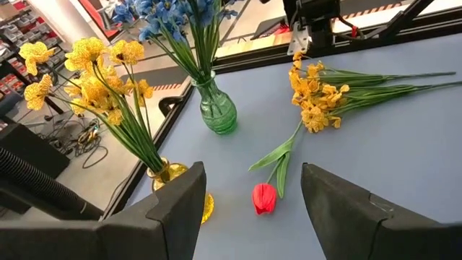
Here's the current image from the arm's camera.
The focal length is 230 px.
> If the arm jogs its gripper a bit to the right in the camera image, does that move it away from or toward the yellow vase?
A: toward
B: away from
B
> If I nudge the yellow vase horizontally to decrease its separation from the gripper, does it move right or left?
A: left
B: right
B
